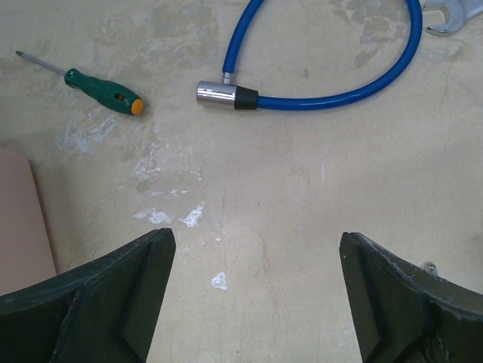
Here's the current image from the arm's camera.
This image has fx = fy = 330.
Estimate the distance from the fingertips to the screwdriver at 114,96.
25.7 centimetres
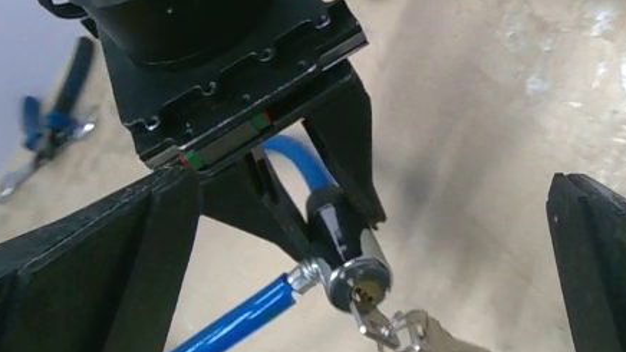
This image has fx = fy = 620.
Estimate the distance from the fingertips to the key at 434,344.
9.9 centimetres
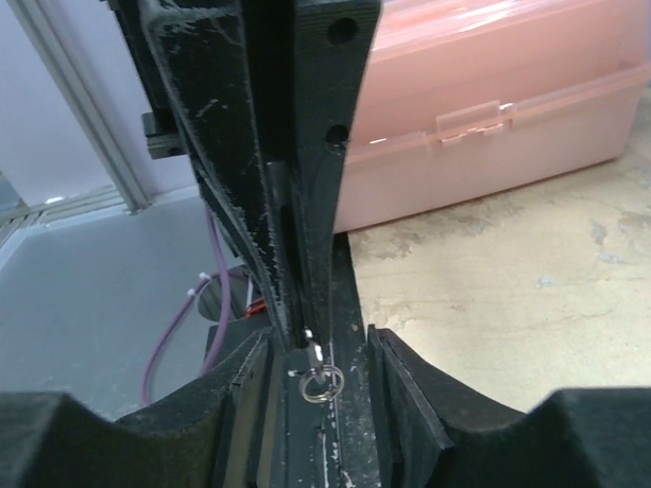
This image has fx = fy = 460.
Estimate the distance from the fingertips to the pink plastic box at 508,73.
42.1 centimetres
